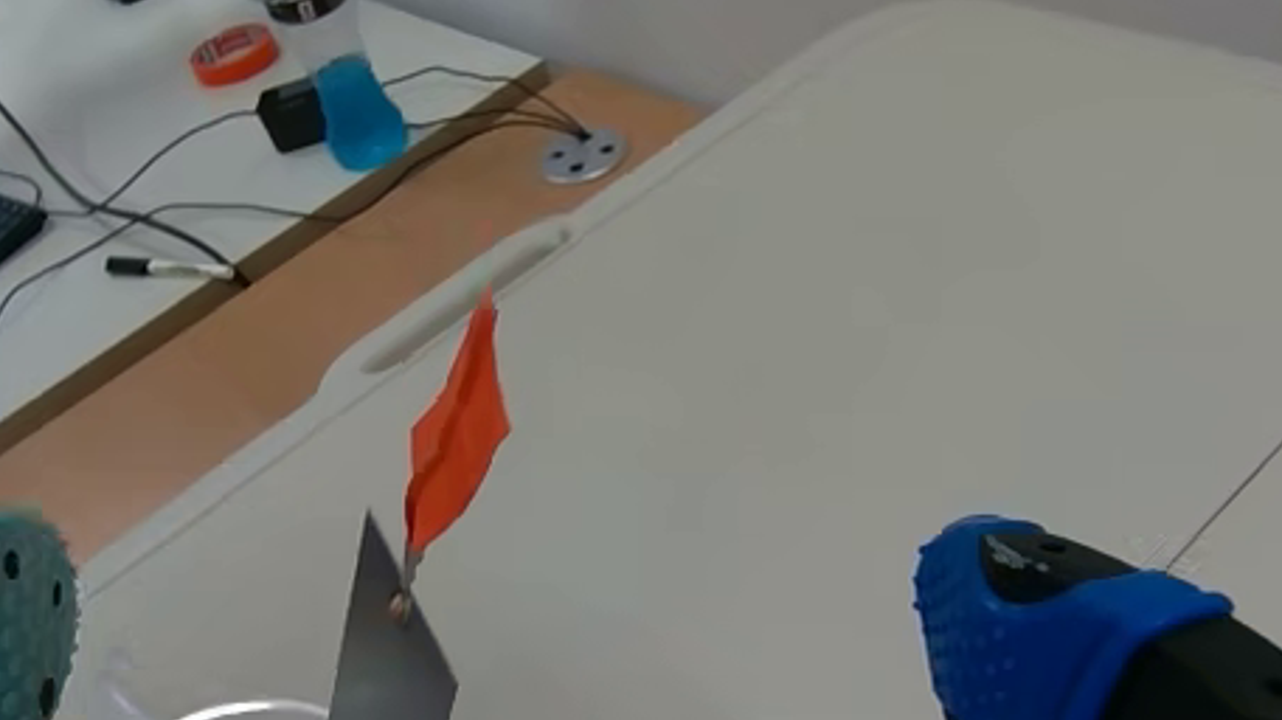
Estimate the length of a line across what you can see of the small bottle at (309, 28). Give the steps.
True size ~ 5.9 cm
Endpoints: (283, 39), (354, 10)
Apparent size = sqrt((354 - 283)**2 + (39 - 10)**2) = 77 px
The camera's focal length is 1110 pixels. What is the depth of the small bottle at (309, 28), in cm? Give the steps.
Distance = focal length * true size / apparent size = 1110 * 5.9 / 77 = 85.1 cm
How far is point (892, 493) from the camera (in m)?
0.326
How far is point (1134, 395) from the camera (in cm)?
32.8
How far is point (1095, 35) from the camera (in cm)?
45.0
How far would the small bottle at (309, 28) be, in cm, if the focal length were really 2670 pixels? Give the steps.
Distance = focal length * true size / apparent size = 2670 * 5.9 / 77 = 204.6 cm
